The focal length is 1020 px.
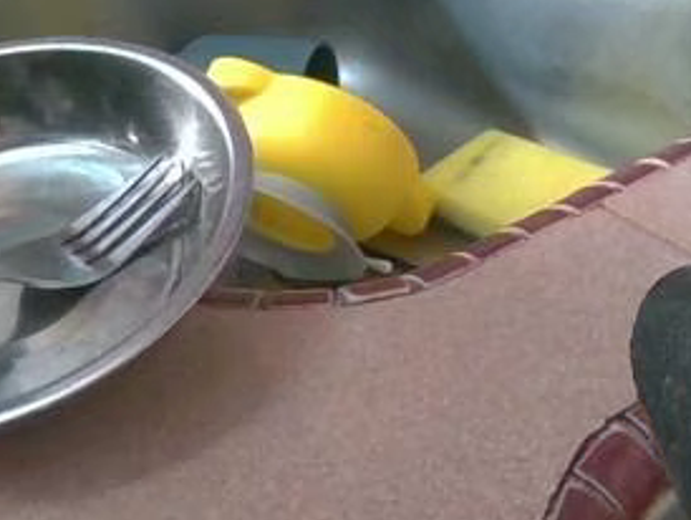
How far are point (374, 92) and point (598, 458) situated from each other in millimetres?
455

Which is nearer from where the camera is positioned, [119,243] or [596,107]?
[119,243]

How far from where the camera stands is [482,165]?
0.560 metres

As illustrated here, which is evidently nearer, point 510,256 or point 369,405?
point 369,405

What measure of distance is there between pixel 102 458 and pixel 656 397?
0.157 m

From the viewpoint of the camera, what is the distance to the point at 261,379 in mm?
244

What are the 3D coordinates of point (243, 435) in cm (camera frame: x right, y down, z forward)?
(-2.4, 4.0, 23.0)

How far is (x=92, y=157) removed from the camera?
29.9cm

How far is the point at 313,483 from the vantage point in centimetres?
21.8

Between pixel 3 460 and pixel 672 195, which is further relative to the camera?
pixel 672 195

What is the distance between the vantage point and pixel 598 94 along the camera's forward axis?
1.747 feet

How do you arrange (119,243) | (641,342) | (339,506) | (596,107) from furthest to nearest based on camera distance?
(596,107)
(119,243)
(339,506)
(641,342)

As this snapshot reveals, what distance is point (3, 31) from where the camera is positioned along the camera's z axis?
0.568 meters

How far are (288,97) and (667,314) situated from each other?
0.415 metres

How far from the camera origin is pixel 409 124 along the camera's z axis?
63.1 cm

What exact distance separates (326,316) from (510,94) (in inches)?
14.04

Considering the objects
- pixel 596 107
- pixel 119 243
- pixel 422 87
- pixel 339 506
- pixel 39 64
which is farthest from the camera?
pixel 422 87

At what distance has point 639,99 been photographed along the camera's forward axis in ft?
1.681

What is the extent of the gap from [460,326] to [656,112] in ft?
0.947

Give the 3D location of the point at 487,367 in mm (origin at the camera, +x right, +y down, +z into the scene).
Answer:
(33, 25, 247)

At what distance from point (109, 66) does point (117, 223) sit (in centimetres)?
5.4

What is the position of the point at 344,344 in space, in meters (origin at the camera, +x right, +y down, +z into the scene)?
(-0.001, 0.021, 0.255)

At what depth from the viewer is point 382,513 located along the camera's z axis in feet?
0.692
